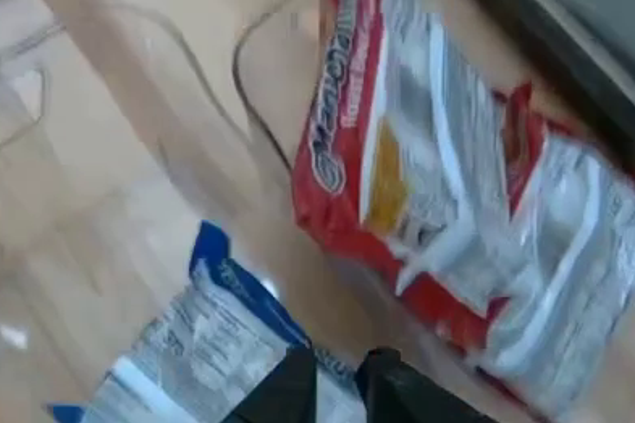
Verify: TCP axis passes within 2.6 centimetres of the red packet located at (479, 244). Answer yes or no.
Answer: No
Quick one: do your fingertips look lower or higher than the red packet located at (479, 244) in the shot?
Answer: Lower
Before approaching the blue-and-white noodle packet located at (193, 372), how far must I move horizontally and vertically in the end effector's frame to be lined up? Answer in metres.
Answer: 0.056 metres left and 0.062 metres down
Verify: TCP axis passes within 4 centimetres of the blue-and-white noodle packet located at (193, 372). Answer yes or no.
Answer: No
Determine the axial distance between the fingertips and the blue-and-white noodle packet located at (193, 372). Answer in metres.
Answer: 0.104 metres
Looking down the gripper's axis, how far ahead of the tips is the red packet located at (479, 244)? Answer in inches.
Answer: 2.7 inches
